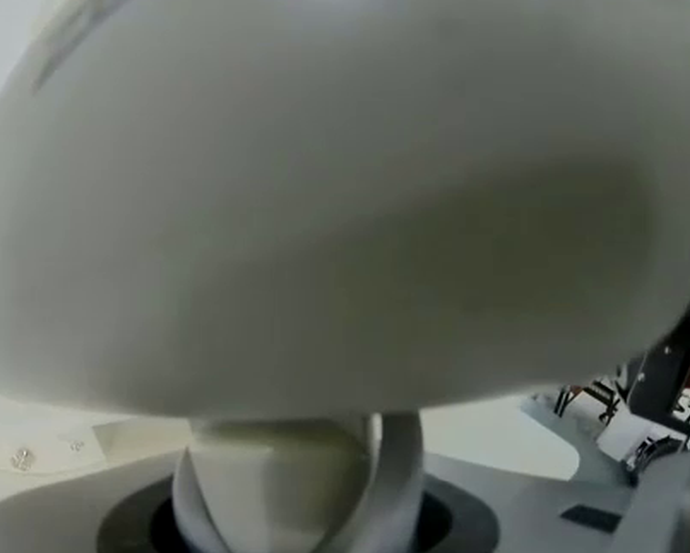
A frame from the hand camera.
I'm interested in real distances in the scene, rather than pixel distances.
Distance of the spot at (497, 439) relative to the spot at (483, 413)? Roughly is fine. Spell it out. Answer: seven centimetres
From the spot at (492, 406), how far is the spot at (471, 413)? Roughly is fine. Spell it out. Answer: seven centimetres
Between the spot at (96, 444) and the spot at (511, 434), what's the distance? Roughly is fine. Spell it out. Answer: sixty centimetres
